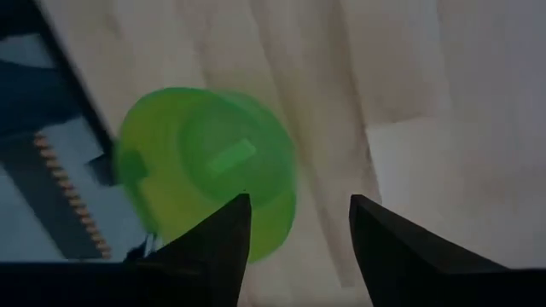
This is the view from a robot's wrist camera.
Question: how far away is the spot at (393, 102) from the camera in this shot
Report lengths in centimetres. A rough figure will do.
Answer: Maybe 16 cm.

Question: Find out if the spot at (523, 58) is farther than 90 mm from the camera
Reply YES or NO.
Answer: YES.

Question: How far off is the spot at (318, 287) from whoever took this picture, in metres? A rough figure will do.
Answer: 0.23 m.

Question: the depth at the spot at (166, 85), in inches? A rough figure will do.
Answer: The spot at (166, 85) sits about 8 in away.

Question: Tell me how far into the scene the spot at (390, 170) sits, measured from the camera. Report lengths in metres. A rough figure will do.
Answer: I'd say 0.17 m.

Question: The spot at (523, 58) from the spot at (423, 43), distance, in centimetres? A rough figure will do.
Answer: About 4 cm, straight-line.

